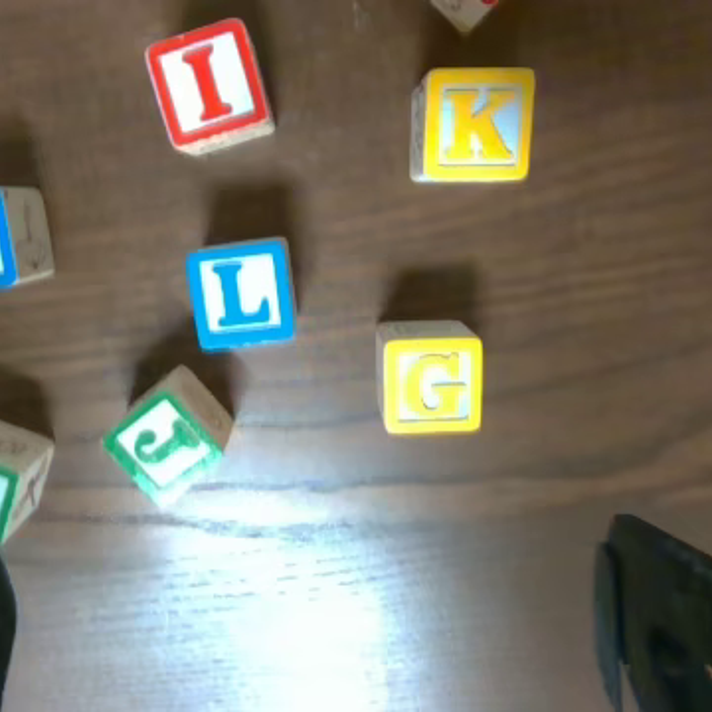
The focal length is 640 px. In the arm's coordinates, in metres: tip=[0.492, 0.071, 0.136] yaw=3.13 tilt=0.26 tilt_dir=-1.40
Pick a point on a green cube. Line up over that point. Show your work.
Green cube: at (167, 442)
Going straight down, the gripper lands at: (307, 383)
Gap right in the image ~ -0.044 m
Gap up in the image ~ -0.014 m
Image right, in the arm's axes = (cos(yaw), sin(yaw)) = (cos(3.13), sin(3.13)) = (-1.000, 0.012)
Image up, in the arm's axes = (-sin(yaw), cos(yaw)) = (-0.012, -1.000)
Move = gap right * image right + gap up * image up = -0.044 * (-1.000, 0.012) + (-0.014) * (-0.012, -1.000) = (0.044, 0.013) m
Goal = tip + move = (0.492, 0.071) + (0.044, 0.013) = (0.536, 0.084) m
Distance to move = sqrt(0.044**2 + 0.013**2) = 0.046 m
Lined up already (within 0.02 m)? 0.046 >= 0.02, so no
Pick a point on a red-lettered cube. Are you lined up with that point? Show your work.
Red-lettered cube: at (202, 62)
Going straight down, the gripper lands at: (307, 383)
Gap right in the image ~ -0.030 m
Gap up in the image ~ 0.102 m
Image right, in the arm's axes = (cos(yaw), sin(yaw)) = (cos(3.13), sin(3.13)) = (-1.000, 0.012)
Image up, in the arm's axes = (-sin(yaw), cos(yaw)) = (-0.012, -1.000)
Move = gap right * image right + gap up * image up = -0.030 * (-1.000, 0.012) + 0.102 * (-0.012, -1.000) = (0.029, -0.102) m
Goal = tip + move = (0.492, 0.071) + (0.029, -0.102) = (0.521, -0.031) m
Distance to move = sqrt(0.029**2 + (-0.102)**2) = 0.106 m
Lined up (within 0.02 m)? 0.106 >= 0.02, so no
